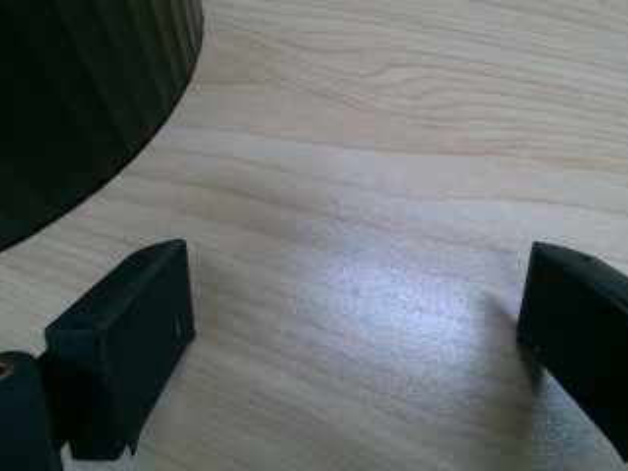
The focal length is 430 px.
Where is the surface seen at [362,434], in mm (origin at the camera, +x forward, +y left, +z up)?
(90, -10, -42)

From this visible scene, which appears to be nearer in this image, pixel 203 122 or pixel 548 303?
pixel 548 303

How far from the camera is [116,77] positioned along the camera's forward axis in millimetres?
106

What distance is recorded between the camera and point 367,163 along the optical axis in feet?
0.409

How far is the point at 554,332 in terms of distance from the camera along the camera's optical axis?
0.255 feet

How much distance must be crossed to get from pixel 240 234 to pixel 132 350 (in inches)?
2.06

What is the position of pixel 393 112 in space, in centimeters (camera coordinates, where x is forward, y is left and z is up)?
(13.5, -2.5, 3.9)

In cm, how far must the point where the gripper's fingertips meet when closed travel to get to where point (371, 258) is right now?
0.5

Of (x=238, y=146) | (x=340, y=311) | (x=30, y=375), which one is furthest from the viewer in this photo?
(x=238, y=146)

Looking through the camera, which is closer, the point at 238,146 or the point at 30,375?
the point at 30,375

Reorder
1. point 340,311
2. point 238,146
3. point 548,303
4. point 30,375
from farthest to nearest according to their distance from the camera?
point 238,146
point 340,311
point 548,303
point 30,375

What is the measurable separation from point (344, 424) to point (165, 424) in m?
0.038

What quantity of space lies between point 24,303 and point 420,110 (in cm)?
12.3

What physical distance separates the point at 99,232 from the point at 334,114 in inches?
3.01

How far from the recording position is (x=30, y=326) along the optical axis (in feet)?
0.335

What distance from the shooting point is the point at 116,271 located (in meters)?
0.073

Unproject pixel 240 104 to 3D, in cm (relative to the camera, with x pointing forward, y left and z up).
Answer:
(13.6, 2.3, 4.2)

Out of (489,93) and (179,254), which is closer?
(179,254)

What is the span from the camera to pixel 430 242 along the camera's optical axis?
11.2cm

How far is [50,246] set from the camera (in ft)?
0.368

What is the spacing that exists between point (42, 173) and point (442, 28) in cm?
13.8

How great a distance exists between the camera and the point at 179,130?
0.131 metres

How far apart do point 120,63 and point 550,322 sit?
11.2cm

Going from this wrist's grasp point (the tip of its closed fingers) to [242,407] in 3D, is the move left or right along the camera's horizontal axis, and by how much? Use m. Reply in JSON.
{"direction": "left", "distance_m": 0.026}

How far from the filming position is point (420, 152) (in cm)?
12.7

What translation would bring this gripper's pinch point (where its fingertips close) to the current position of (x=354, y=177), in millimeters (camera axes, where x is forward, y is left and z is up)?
(10, -1, 23)

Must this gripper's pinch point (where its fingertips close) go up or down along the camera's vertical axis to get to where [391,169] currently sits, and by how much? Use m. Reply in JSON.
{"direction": "up", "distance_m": 0.026}
